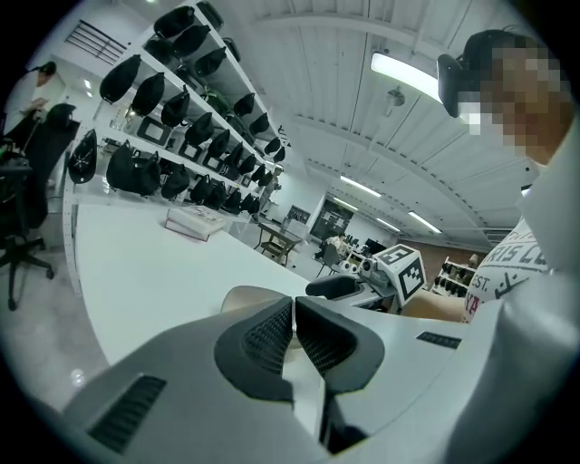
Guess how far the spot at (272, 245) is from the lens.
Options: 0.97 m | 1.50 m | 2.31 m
2.31 m
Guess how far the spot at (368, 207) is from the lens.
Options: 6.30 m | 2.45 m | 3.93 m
3.93 m
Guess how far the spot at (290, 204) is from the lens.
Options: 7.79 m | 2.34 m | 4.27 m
4.27 m
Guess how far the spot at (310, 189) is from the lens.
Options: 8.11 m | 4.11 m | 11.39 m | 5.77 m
4.11 m
